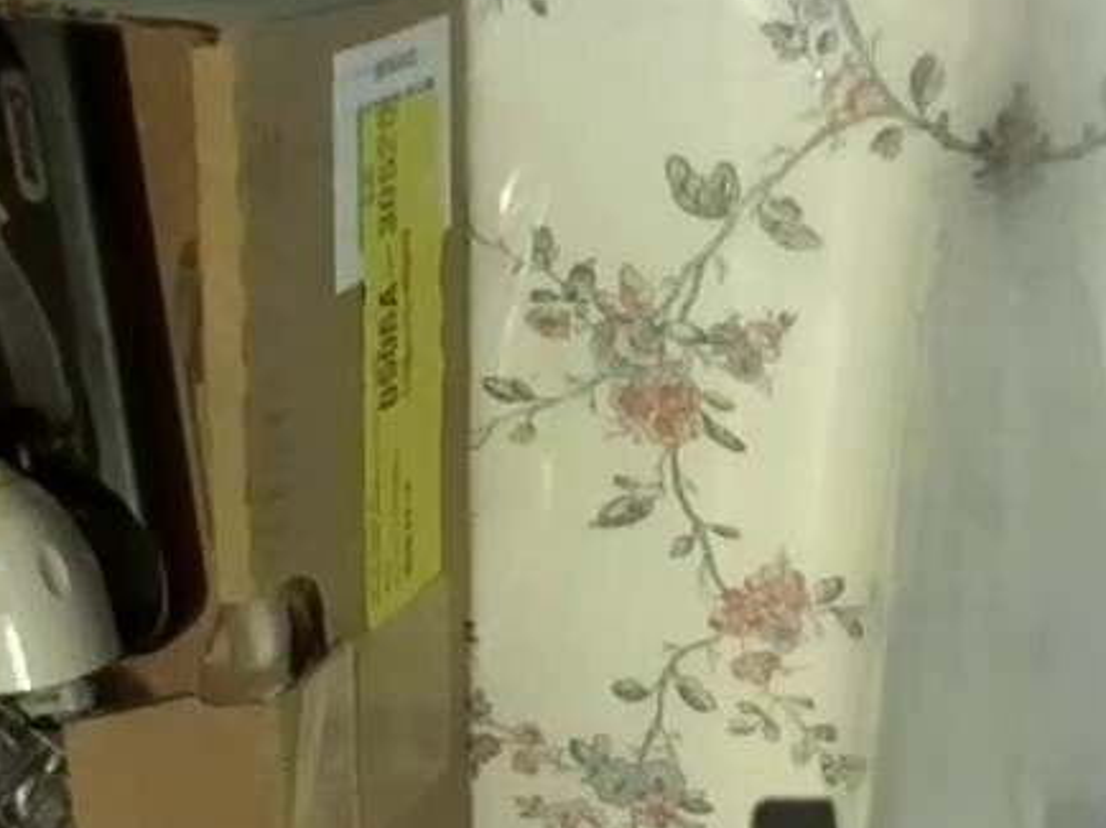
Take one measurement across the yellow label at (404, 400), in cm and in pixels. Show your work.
Actual size ≈ 10.0 cm
Edge pixels: (398, 98), (408, 600)
Apparent size = √((408 − 398)² + (600 − 98)²) = 502 px
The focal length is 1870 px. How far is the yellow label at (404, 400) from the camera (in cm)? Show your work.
Distance = focal length × actual size ÷ apparent size = 1870 × 10.0 ÷ 502 = 37.3 cm
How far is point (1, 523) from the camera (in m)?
0.353
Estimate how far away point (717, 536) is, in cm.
40.7
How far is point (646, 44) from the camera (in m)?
0.368
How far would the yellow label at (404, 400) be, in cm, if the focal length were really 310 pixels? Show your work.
Distance = focal length × actual size ÷ apparent size = 310 × 10.0 ÷ 502 = 6.2 cm
